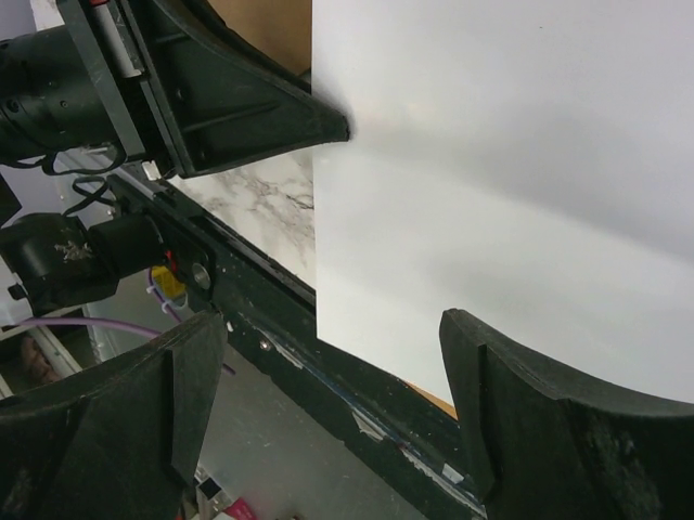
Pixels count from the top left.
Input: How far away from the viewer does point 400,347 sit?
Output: Roughly 28 cm
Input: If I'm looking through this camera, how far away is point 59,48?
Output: Roughly 19 cm
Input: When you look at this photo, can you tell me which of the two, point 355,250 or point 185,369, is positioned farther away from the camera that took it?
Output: Point 355,250
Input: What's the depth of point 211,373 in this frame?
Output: Roughly 13 cm
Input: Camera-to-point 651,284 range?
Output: Roughly 18 cm
